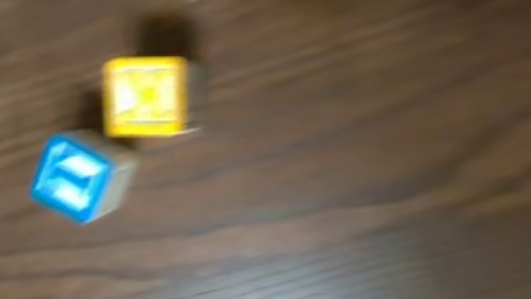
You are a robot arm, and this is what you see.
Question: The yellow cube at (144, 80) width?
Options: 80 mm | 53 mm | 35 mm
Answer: 35 mm

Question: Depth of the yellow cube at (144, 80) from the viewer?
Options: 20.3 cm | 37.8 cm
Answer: 20.3 cm

